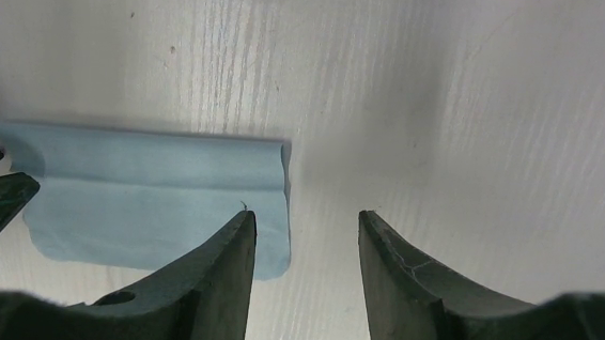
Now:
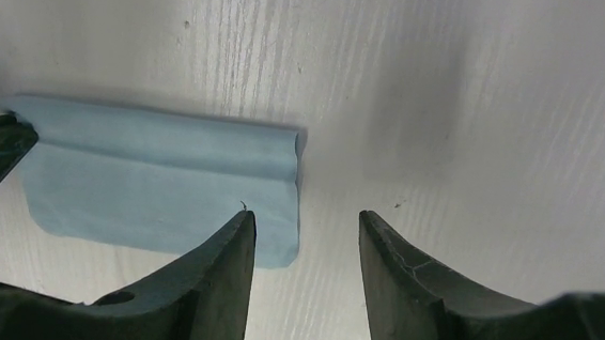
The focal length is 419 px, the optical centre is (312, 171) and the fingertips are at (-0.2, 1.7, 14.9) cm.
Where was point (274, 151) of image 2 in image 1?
[261, 163]
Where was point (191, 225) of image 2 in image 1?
[188, 241]
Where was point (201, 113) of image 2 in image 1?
[187, 132]
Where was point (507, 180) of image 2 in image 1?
[472, 183]
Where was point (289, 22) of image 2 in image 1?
[266, 45]
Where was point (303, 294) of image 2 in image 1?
[288, 302]
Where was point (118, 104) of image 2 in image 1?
[109, 128]
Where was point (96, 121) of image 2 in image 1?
[91, 145]
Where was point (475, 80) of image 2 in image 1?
[438, 92]
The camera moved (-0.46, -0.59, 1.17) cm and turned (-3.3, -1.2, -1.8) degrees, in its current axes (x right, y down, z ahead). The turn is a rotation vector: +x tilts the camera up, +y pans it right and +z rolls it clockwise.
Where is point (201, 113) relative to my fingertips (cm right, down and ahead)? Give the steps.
Same point in image 1: (187, 132)
Lens distortion: small
Corrected for the turn = (187, 132) rotated by (3.3, 1.2, 1.8) degrees = (197, 104)
Disparity in y = 104 − 113 = -9 px, too small to triangulate
Estimated depth ≈ 17.0 cm
Right of the camera = (x − centre x) × depth / focal length = (201 − 312) × 17.0 / 419 = -4.5 cm
Down from the camera = (y − centre y) × depth / focal length = (113 − 171) × 17.0 / 419 = -2.4 cm
From the fingertips = (right, down, depth) − fingertips = (-4.5, -2.4, 17.0) − (-0.2, 1.7, 14.9) = (-4.3, -4.1, 2.1) cm
Between the fingers? no
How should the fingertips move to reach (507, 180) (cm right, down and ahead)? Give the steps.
Same point in image 1: (472, 183)
Lens distortion: small
Corrected for the turn = (472, 183) rotated by (3.3, 1.2, 1.8) degrees = (482, 164)
Disparity in x = 482 − 507 = -25 px
Pixels from centre = 482 − 312 = 170 px
Depth = (focal length × move right − pixels from centre × move ahead) / disparity = (419 × (-0.46) − 170 × 1.17) / (-25) = (-192.74 − 198.9) / (-25) = -391.64 / (-25) = 15.7 cm
Right of the camera = (x − centre x) × depth / focal length = (507 − 312) × 15.7 / 419 = 7.3 cm
Down from the camera = (y − centre y) × depth / focal length = (180 − 171) × 15.7 / 419 = 0.3 cm
From the fingertips = (right, down, depth) − fingertips = (7.3, 0.3, 15.7) − (-0.2, 1.7, 14.9) = (7.5, -1.4, 0.8) cm
Between the fingers? no
